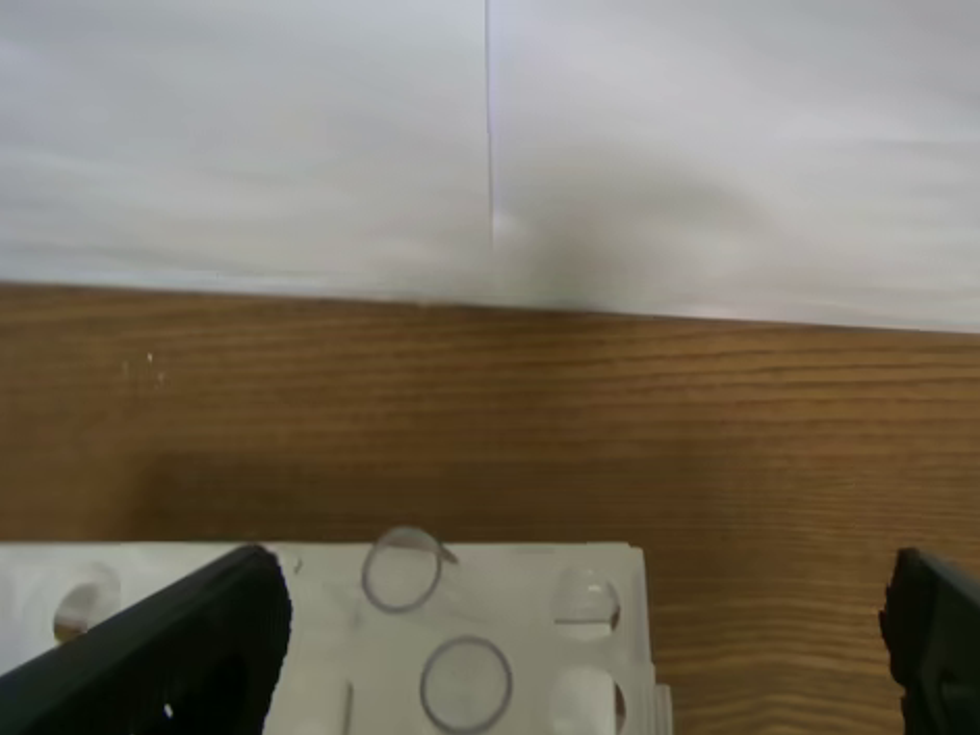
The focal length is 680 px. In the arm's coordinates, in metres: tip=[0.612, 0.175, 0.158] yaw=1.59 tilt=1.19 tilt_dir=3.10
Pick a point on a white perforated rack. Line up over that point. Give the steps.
White perforated rack: pixel (589, 700)
Going straight down, the gripper lands at: (562, 681)
Gap right in the image ≈ 0.007 m
Gap up in the image ≈ -0.004 m
Image right, in the arm's axes = (cos(yaw), sin(yaw)) = (cos(1.59), sin(1.59)) = (-0.019, 1.000)
Image up, in the arm's axes = (-sin(yaw), cos(yaw)) = (-1.000, -0.019)
Move = gap right × image right + gap up × image up = 0.007 × (-0.019, 1.000) + (-0.004) × (-1.000, -0.019) = (0.004, 0.007) m
Target = tip + move = (0.612, 0.175) + (0.004, 0.007) = (0.616, 0.182) m
Length of the move = √(0.004² + 0.007²) = 0.008 m
Lined up already (within 0.02 m)? 0.008 < 0.02, so yes
